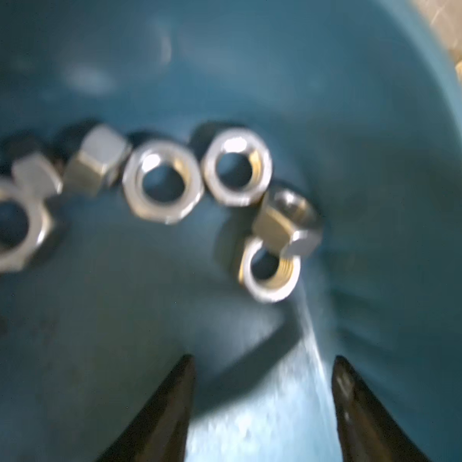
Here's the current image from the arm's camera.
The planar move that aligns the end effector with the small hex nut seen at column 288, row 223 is 10 millimetres to the right and 49 millimetres up.
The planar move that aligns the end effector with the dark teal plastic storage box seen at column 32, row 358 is 71 millimetres to the left and 16 millimetres up.
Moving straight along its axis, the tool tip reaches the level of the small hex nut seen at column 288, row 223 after 14 millimetres.
